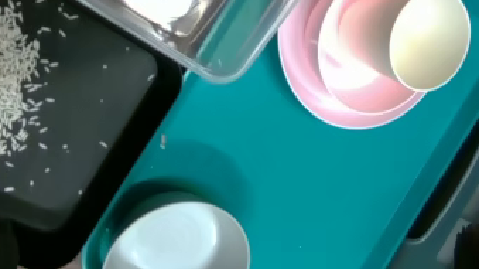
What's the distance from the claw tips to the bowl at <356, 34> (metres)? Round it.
0.30 m

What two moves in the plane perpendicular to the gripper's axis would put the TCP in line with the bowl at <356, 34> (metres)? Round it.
right 0.10 m, down 0.06 m

